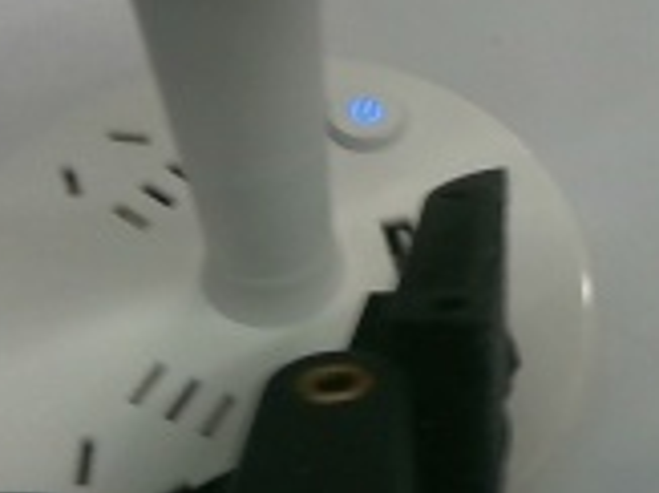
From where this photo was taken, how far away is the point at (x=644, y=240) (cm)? 19.6 centimeters.
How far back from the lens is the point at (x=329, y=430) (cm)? 6.9 centimeters.
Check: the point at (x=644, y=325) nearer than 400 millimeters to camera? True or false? True.
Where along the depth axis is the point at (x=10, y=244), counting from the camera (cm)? 16.8 centimeters.
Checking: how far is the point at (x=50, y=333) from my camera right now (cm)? 15.6 centimeters.
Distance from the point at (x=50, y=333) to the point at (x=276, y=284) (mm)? 37 millimeters.
